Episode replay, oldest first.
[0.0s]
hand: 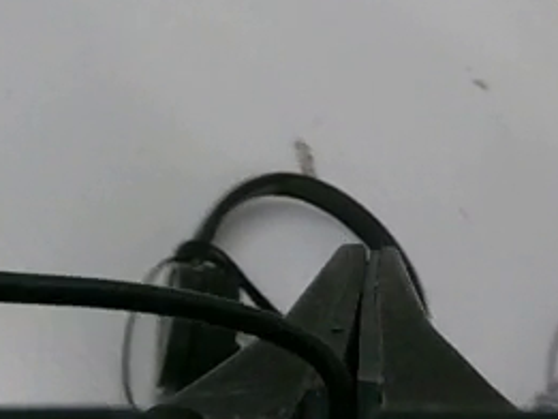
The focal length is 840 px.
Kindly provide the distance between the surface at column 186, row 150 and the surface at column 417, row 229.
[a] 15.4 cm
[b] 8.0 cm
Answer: [a]
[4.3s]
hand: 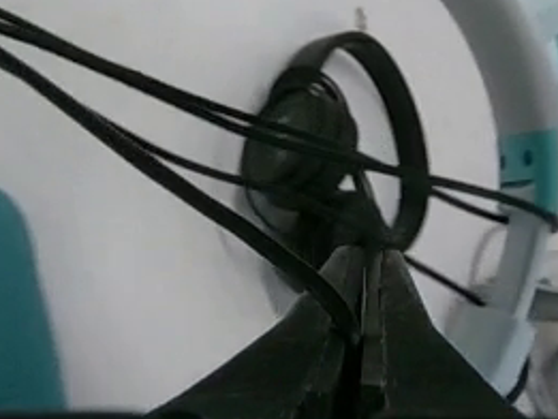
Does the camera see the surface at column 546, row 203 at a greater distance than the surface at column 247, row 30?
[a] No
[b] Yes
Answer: [a]
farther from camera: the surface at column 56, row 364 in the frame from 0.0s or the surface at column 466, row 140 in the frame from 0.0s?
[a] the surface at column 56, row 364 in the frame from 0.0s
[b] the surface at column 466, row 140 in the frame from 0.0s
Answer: [b]
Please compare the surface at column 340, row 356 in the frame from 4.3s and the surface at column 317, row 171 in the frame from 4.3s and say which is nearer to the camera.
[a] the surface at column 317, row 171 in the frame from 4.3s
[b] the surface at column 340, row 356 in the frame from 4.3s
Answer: [b]
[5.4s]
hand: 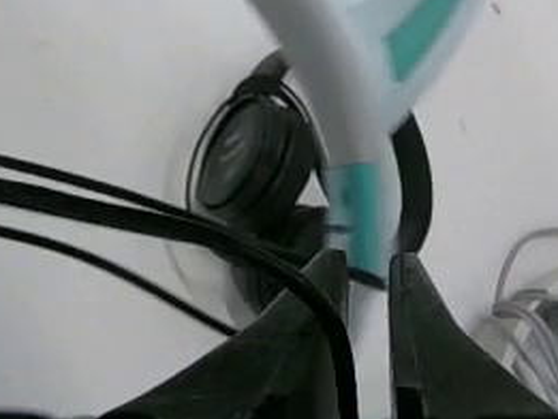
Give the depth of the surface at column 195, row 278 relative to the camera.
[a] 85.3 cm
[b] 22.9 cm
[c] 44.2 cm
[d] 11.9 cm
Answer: [c]
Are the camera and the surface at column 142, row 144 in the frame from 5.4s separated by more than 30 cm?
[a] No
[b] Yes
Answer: [b]
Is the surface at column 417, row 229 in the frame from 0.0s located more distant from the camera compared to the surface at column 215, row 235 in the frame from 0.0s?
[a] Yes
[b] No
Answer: [a]
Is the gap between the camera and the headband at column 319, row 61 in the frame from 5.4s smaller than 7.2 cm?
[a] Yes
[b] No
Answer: [b]
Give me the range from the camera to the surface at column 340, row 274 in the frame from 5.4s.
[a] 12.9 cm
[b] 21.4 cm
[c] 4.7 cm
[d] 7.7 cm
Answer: [a]
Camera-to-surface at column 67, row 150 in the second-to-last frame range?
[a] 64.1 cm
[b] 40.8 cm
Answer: [b]
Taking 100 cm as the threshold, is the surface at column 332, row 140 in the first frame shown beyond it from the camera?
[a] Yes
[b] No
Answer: [b]
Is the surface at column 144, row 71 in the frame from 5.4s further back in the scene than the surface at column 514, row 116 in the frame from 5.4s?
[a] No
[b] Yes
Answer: [a]
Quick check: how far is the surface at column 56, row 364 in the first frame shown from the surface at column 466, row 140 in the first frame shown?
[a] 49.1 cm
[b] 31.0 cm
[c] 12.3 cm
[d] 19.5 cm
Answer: [b]
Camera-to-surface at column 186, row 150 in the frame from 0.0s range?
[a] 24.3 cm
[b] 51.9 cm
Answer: [b]
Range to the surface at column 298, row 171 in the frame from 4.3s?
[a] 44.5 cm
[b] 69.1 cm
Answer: [a]
